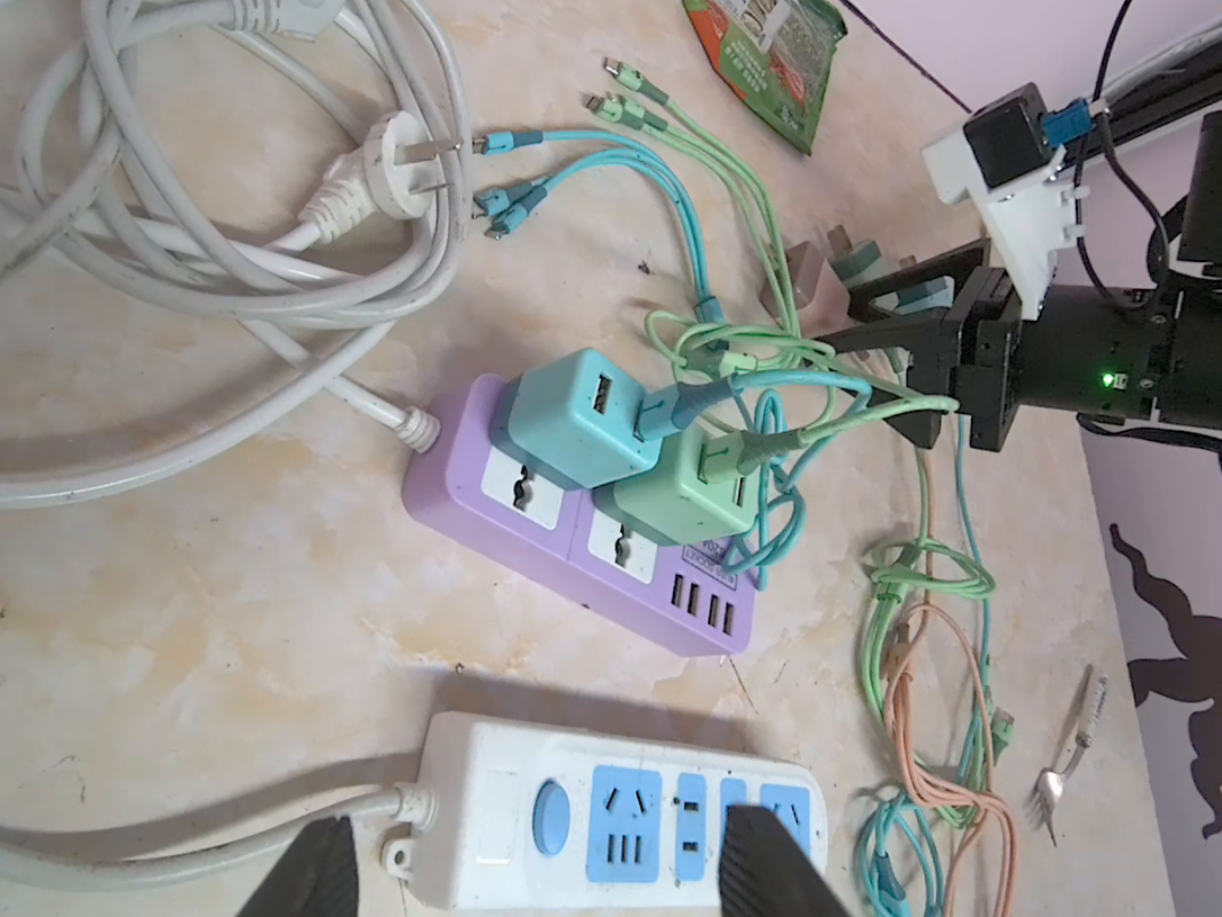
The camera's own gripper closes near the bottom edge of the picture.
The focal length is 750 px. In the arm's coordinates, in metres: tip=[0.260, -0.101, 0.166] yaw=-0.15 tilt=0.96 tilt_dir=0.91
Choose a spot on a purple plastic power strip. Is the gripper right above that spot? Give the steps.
Purple plastic power strip: at (691, 608)
Where the gripper would land: (209, 774)
Error right in the picture ≈ 0.174 m
Error up in the picture ≈ 0.052 m
Picture right, in the arm's axes = (cos(yaw), sin(yaw)) = (cos(-0.15), sin(-0.15)) = (0.989, -0.149)
Picture up, in the arm's axes = (-sin(yaw), cos(yaw)) = (0.149, 0.989)
Move = error right · picture right + error up · picture up = 0.174 · (0.989, -0.149) + 0.052 · (0.149, 0.989) = (0.180, 0.026) m
Goal = tip + move = (0.260, -0.101) + (0.180, 0.026) = (0.440, -0.075) m
Distance to move = √(0.180² + 0.026²) = 0.182 m
Lined up (within 0.02 m)? 0.182 ≥ 0.02, so no
